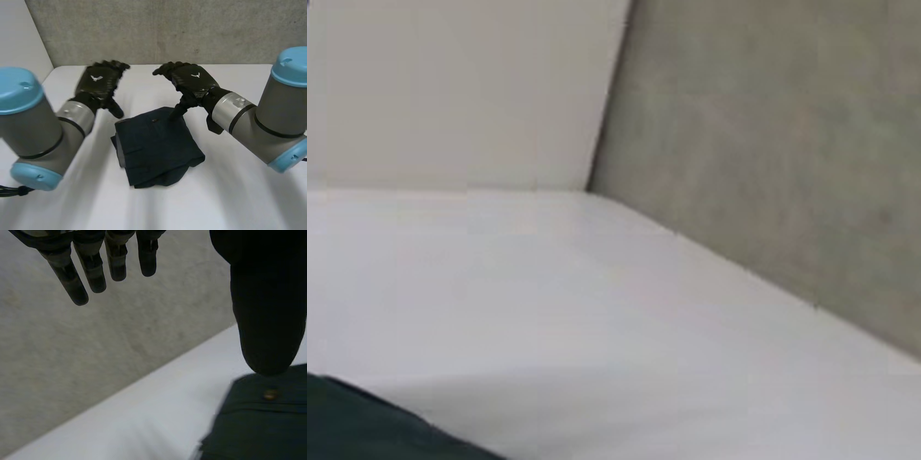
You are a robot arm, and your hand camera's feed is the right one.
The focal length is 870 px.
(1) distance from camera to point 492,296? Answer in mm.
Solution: 622 mm.
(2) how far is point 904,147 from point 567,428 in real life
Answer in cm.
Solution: 39 cm.
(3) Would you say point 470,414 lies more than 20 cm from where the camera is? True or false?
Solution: True.
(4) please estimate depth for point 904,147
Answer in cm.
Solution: 70 cm.
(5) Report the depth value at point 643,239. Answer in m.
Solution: 0.84 m.
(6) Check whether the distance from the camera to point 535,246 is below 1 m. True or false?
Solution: True.
